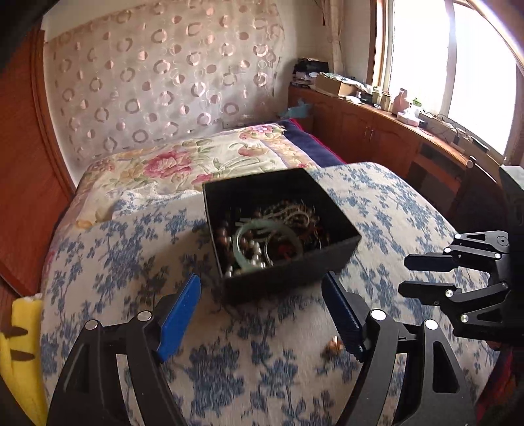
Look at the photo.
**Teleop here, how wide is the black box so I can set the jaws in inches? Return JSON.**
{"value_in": 5.2}

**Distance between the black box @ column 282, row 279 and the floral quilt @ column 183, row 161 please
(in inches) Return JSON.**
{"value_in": 39.1}

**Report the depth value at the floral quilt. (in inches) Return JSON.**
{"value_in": 38.5}

